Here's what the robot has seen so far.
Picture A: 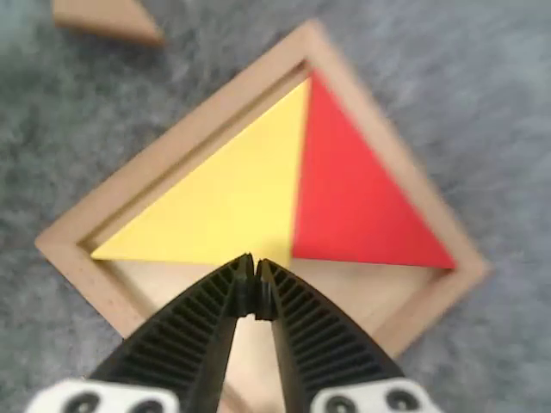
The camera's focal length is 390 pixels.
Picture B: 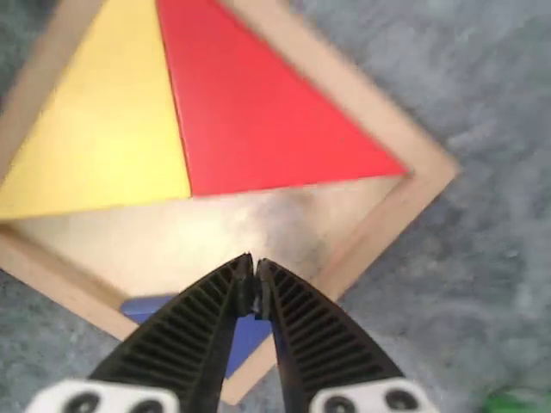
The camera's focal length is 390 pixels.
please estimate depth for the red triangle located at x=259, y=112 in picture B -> 11.9 centimeters.
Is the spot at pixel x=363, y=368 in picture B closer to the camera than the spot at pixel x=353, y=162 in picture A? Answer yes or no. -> Yes.
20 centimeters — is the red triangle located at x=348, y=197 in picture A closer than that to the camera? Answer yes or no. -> Yes.
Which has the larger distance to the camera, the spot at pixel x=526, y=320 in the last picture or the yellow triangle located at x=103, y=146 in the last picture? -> The spot at pixel x=526, y=320 in the last picture.
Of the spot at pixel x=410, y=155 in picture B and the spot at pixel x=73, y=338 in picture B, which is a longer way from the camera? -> The spot at pixel x=73, y=338 in picture B.
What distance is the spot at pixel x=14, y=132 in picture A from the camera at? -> 13.3 centimeters.
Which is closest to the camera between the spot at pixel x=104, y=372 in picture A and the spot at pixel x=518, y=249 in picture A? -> The spot at pixel x=104, y=372 in picture A.
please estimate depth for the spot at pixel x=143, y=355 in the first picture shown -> 8.4 centimeters.
